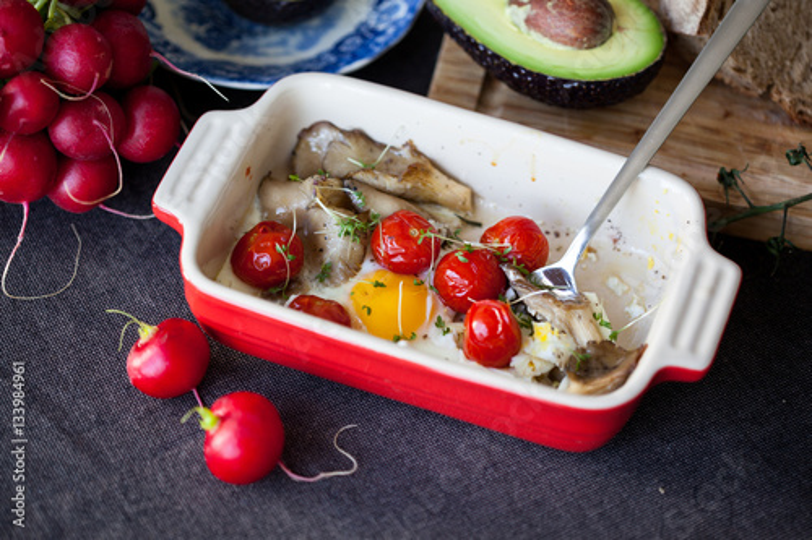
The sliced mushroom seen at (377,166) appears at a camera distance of 0.555 meters.
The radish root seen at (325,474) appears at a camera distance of 0.487 meters.
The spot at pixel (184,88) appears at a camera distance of 0.618 meters.
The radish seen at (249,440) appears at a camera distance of 0.467 meters.
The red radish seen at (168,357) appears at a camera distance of 0.487 meters.
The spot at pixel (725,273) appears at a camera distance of 0.487 meters.
